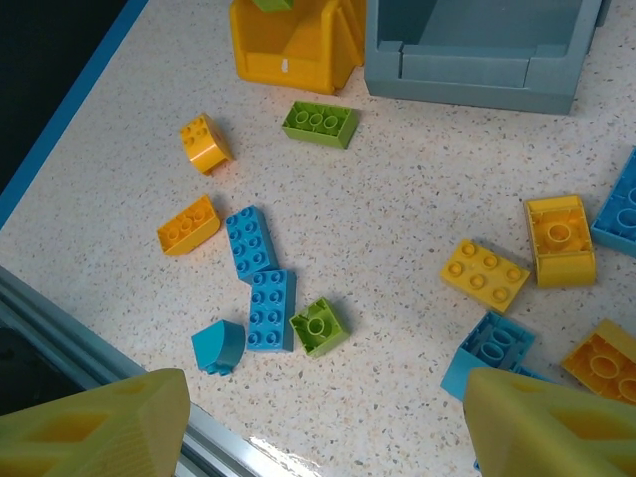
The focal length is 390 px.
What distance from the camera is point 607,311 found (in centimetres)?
23.9

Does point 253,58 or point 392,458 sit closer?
point 392,458

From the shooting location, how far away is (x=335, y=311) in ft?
0.966

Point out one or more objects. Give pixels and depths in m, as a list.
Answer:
- tabletop (398, 229): 0.312 m

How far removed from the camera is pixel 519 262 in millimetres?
269

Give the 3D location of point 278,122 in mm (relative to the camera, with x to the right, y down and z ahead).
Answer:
(-41, -120, 408)

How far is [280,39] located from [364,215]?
0.229 m

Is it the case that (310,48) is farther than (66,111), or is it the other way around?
(66,111)

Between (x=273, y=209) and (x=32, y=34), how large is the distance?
511mm

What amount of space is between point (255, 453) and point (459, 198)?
9.76 inches

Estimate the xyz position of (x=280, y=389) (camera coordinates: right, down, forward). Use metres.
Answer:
(-0.029, 0.117, 0.300)

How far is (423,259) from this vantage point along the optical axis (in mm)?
296

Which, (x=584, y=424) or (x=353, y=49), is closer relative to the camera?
(x=584, y=424)

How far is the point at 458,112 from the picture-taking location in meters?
0.331

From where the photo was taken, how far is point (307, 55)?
425 mm

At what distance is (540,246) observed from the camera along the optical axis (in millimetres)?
252

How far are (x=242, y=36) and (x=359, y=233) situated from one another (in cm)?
22.7

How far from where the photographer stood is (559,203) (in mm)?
255
